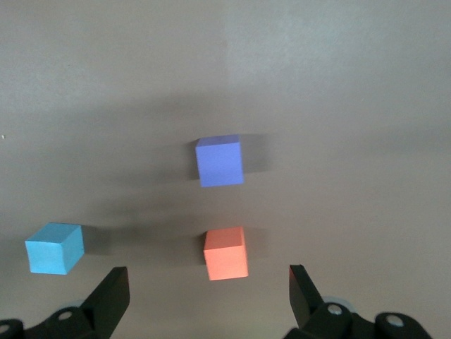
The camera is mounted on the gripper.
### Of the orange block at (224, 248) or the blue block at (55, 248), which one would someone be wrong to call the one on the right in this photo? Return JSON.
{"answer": "the blue block"}

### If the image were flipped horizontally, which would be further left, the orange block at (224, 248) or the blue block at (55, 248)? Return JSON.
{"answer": "the orange block"}

